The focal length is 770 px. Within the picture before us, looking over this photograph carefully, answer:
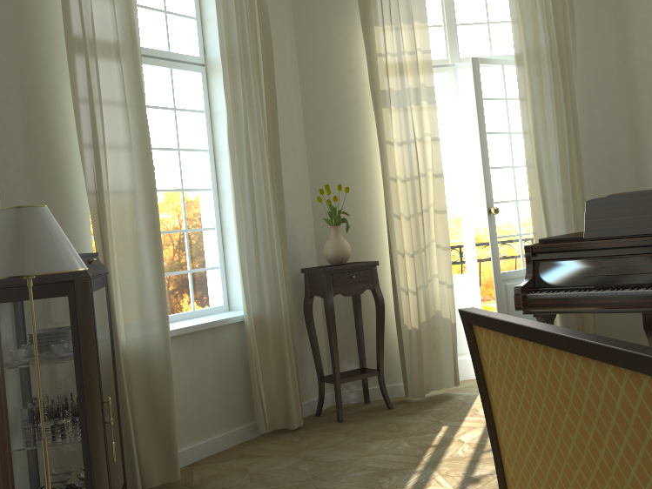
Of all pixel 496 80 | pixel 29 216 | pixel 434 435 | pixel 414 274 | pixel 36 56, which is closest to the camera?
pixel 29 216

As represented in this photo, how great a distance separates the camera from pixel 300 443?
514 centimetres

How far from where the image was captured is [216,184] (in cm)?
571

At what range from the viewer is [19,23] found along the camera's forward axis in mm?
4122

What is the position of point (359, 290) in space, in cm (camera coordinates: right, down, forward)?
(24, 34, 575)

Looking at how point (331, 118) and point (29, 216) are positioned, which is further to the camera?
point (331, 118)

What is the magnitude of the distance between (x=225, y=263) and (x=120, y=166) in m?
1.51

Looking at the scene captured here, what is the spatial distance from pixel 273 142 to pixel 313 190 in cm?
73

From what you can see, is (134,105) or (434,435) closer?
(134,105)

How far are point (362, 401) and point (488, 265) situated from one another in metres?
8.14

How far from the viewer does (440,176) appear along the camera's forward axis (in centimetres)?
613

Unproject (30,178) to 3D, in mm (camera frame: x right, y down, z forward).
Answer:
(-1597, -355, 4117)

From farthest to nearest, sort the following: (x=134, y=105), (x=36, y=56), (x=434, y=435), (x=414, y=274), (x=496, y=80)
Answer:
(x=496, y=80) → (x=414, y=274) → (x=434, y=435) → (x=134, y=105) → (x=36, y=56)

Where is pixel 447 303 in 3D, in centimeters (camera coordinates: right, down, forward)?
(96, 46, 616)

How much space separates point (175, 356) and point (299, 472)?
3.49 feet

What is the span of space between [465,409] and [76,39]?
3629 mm

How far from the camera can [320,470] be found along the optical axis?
178 inches

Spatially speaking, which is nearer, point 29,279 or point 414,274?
point 29,279

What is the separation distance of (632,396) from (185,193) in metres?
4.28

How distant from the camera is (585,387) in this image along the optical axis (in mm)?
1758

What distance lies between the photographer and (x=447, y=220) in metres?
6.14

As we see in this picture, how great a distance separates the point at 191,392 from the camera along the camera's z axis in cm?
497

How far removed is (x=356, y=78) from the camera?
20.4ft
